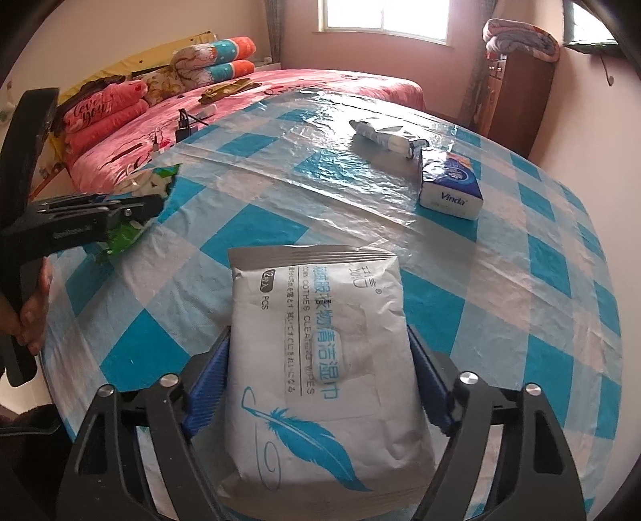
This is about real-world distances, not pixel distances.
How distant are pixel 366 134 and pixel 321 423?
262 mm

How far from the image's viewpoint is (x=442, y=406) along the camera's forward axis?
66 millimetres

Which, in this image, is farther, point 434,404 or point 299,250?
point 299,250

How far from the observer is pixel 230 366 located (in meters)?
0.089

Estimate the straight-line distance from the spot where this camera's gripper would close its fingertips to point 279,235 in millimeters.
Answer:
73

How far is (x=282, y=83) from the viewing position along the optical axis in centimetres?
99.9

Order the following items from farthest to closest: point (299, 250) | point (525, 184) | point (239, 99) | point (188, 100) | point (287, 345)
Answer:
point (188, 100) → point (239, 99) → point (525, 184) → point (299, 250) → point (287, 345)

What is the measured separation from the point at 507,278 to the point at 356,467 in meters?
0.158

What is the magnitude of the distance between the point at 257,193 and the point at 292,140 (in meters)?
0.105

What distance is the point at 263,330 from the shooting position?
9.9 centimetres

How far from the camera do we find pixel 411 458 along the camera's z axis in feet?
0.210

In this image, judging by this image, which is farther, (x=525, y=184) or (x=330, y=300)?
(x=525, y=184)

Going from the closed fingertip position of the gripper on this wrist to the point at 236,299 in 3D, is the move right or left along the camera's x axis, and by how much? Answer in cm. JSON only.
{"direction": "left", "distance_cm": 4.2}

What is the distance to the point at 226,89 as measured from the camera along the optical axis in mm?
918

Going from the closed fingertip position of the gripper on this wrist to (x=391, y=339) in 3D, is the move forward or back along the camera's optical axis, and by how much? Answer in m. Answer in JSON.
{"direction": "back", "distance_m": 0.033}

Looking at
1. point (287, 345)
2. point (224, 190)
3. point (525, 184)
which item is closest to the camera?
point (287, 345)

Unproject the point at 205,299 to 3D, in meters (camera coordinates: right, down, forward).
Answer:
(-0.069, 0.020, 0.133)

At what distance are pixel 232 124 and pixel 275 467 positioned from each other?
1.222 feet

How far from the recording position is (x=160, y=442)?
1.59 inches

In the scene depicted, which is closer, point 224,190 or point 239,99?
point 224,190

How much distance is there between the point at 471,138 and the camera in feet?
0.984

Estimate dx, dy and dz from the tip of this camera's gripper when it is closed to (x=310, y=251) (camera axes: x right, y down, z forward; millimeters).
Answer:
(-8, -44, 6)

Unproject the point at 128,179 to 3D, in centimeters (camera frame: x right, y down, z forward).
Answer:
(-16.0, -7.1, 14.7)

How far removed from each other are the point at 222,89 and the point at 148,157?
26.00 inches

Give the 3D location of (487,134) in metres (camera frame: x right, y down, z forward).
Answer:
(1.009, -0.807, 1.109)

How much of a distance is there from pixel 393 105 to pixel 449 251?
34.4cm

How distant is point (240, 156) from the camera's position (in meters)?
0.232
